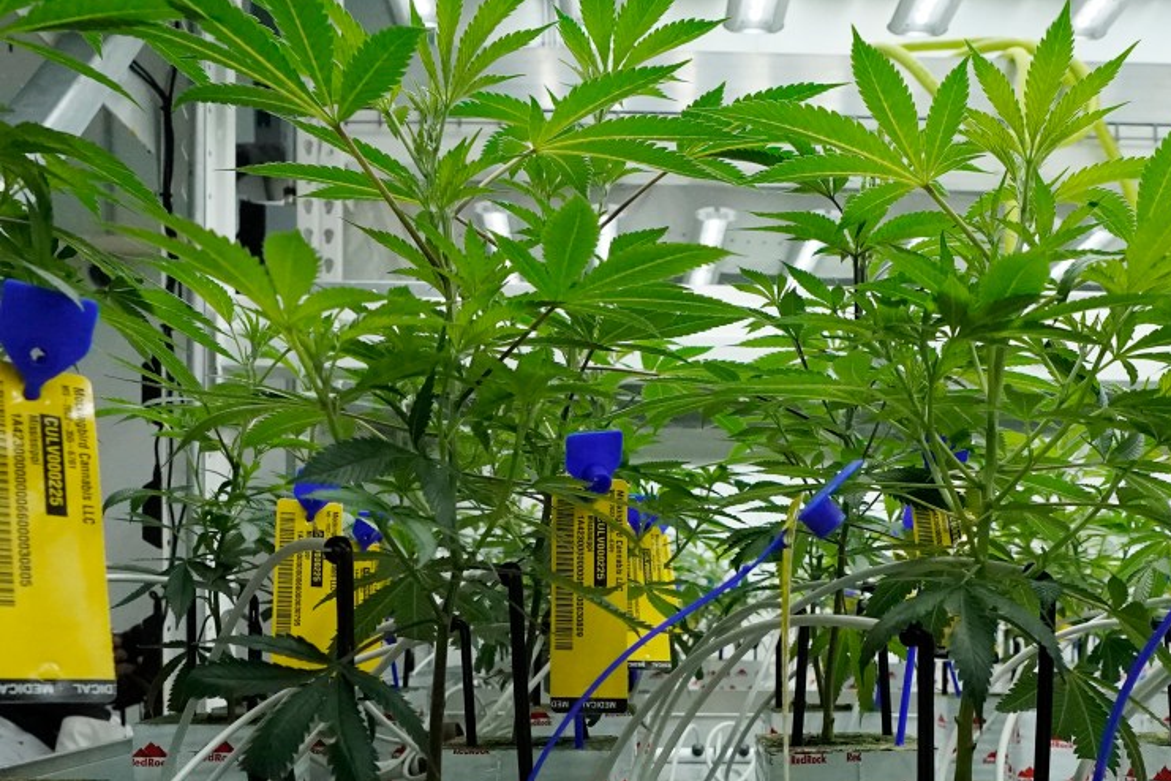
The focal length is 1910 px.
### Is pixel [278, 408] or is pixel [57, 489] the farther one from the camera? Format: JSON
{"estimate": "pixel [278, 408]"}

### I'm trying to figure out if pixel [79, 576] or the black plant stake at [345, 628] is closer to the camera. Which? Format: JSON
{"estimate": "pixel [79, 576]"}

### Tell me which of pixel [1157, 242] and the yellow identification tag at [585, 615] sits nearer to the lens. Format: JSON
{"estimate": "pixel [1157, 242]"}

